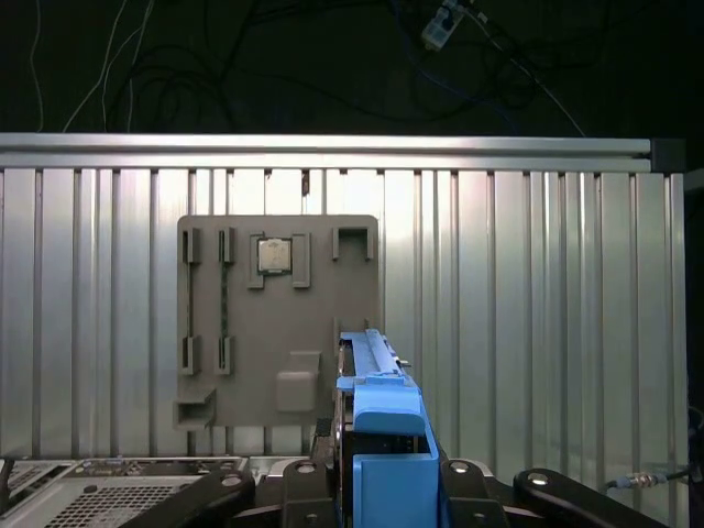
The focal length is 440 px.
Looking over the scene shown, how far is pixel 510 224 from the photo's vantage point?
0.473m

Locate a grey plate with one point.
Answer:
(248, 341)

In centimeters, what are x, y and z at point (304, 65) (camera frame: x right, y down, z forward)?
(-14.7, -62.0, 131.1)

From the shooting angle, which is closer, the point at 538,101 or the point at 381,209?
the point at 381,209

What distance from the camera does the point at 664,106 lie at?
4.422 feet

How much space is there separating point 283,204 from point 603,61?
4.470 ft

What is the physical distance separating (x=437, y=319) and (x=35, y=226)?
1.431 feet

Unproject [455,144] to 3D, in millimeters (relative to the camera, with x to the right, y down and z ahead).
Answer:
(112, -136, 470)

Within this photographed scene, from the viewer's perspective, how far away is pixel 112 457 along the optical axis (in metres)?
0.450

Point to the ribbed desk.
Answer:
(528, 308)

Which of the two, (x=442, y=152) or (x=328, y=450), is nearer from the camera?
(x=328, y=450)

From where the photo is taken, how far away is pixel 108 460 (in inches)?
16.88

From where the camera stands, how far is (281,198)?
0.462 meters

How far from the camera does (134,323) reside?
1.488ft

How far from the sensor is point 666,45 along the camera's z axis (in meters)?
1.353

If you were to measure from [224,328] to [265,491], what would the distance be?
0.351 meters

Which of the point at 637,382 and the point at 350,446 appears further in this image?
the point at 637,382

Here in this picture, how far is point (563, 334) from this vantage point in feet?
1.549

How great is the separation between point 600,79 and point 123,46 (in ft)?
4.818
